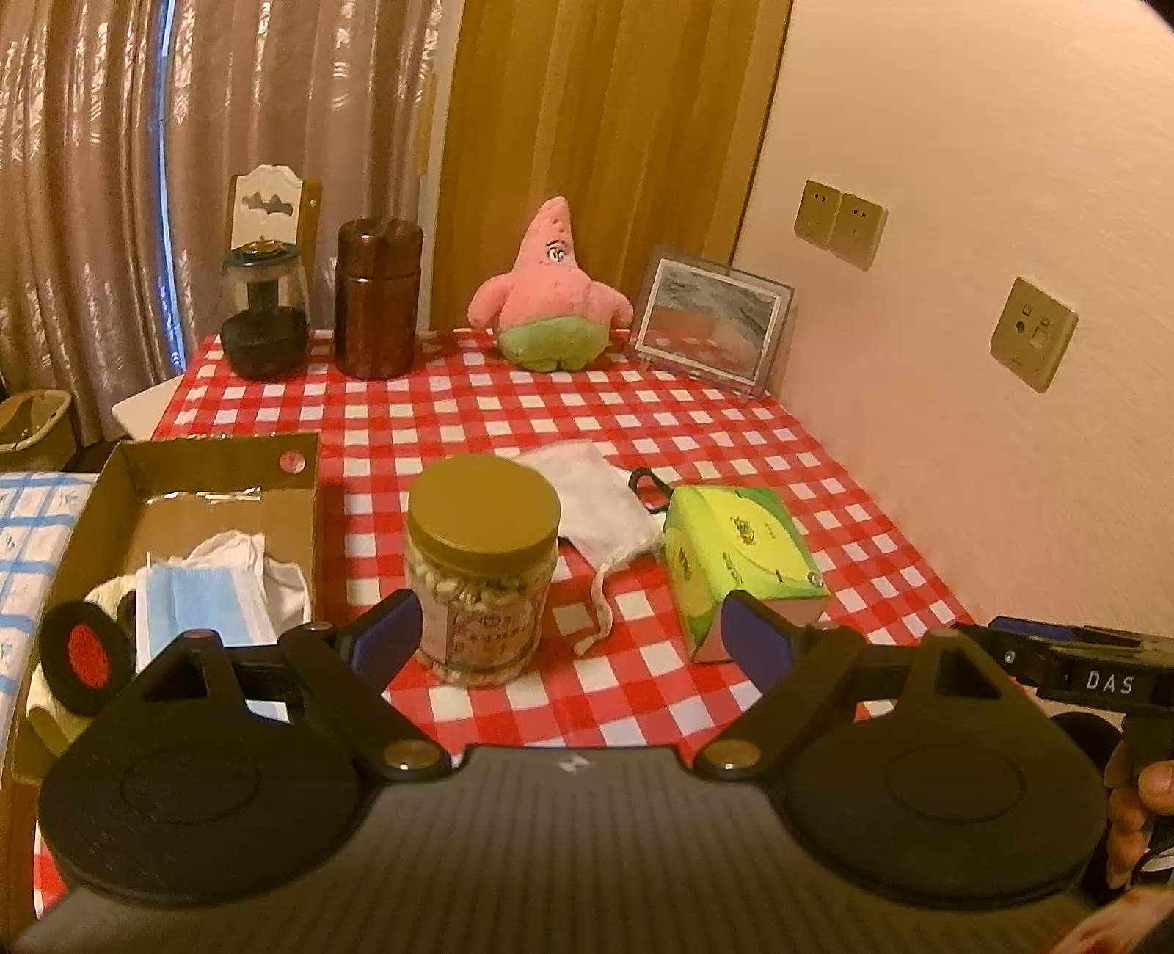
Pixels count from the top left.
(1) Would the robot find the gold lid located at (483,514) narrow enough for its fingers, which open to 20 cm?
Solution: Yes.
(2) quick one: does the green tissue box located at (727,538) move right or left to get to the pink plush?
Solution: Left.
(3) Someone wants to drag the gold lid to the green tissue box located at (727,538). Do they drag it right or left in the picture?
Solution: Right.
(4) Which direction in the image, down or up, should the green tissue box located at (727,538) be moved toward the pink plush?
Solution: Up.
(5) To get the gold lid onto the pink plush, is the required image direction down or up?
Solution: Up.
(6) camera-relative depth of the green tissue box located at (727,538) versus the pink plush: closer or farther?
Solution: Closer.
